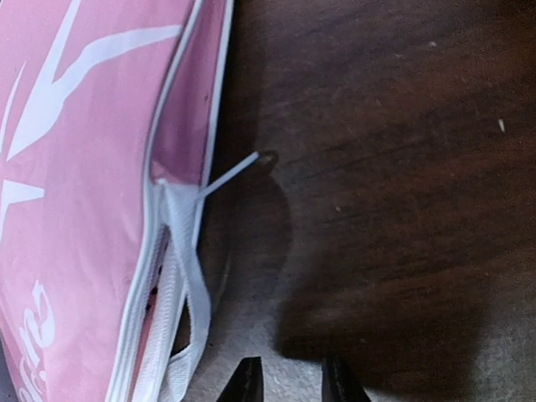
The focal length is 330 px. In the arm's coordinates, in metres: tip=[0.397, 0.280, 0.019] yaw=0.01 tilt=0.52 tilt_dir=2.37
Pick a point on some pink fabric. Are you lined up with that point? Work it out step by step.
Pink fabric: at (63, 262)
Spot straight below the gripper: (298, 363)
Offset right in the picture ~ -0.118 m
Offset up in the picture ~ 0.023 m
Picture right, in the arm's axes = (cos(yaw), sin(yaw)) = (cos(0.01), sin(0.01)) = (1.000, 0.010)
Picture up, in the arm's axes = (-sin(yaw), cos(yaw)) = (-0.010, 1.000)
Move = offset right * picture right + offset up * picture up = -0.118 * (1.000, 0.010) + 0.023 * (-0.010, 1.000) = (-0.118, 0.022) m
Goal = tip + move = (0.397, 0.280) + (-0.118, 0.022) = (0.279, 0.302) m
Length of the move = sqrt((-0.118)**2 + 0.022**2) = 0.120 m
Lined up (within 0.02 m)? 0.120 >= 0.02, so no
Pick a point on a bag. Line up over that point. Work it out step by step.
Bag: at (96, 103)
Spot straight below the gripper: (298, 363)
Offset right in the picture ~ -0.082 m
Offset up in the picture ~ 0.094 m
Picture right, in the arm's axes = (cos(yaw), sin(yaw)) = (cos(0.01), sin(0.01)) = (1.000, 0.010)
Picture up, in the arm's axes = (-sin(yaw), cos(yaw)) = (-0.010, 1.000)
Move = offset right * picture right + offset up * picture up = -0.082 * (1.000, 0.010) + 0.094 * (-0.010, 1.000) = (-0.083, 0.093) m
Goal = tip + move = (0.397, 0.280) + (-0.083, 0.093) = (0.314, 0.373) m
Length of the move = sqrt((-0.083)**2 + 0.093**2) = 0.125 m
Lined up before the move (within 0.02 m)? 0.125 >= 0.02, so no
